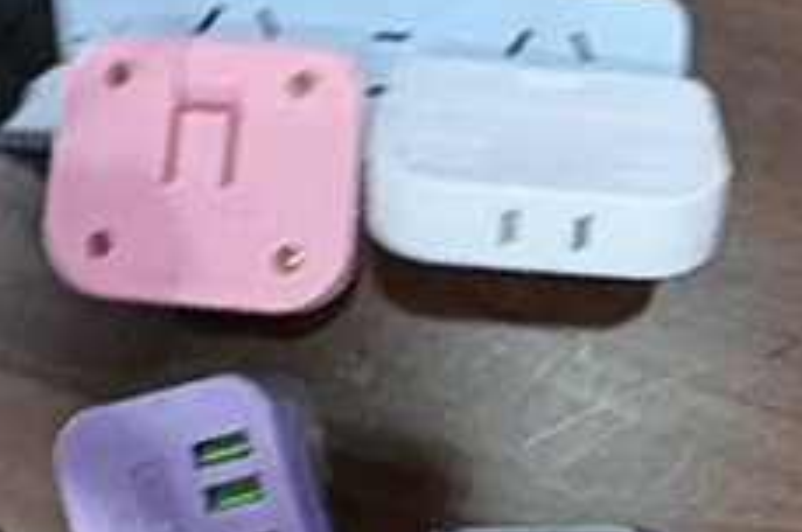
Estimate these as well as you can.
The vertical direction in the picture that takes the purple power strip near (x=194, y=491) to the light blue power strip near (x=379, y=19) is up.
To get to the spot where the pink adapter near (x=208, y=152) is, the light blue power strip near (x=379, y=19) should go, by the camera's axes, 3.2 cm left, 2.9 cm down and 2.5 cm back.
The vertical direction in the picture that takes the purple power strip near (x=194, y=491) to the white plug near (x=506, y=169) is up.
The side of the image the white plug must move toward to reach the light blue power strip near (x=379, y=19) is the left.
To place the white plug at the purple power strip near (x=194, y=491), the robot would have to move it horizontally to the left in the image.
